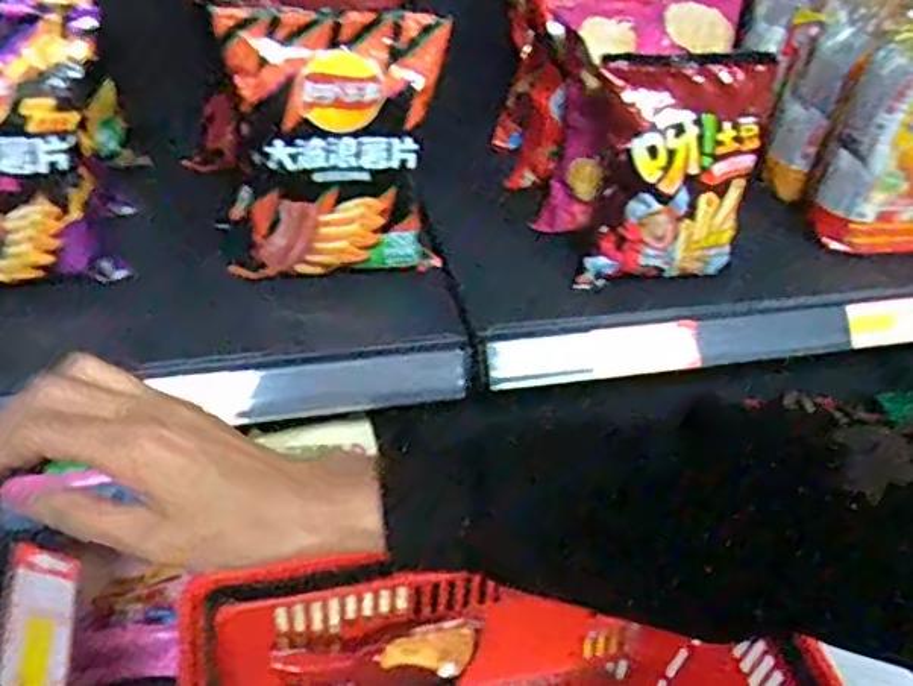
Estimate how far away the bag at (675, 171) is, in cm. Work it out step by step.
Edge pixels: (670, 55), (670, 277)
True size: about 18.0 cm
Size in pixels = 277 - 55 = 222 px
Focal length: about 860 px
Depth = focal length * true size / size in pixels = 860 * 18.0 / 222 = 69.7 cm
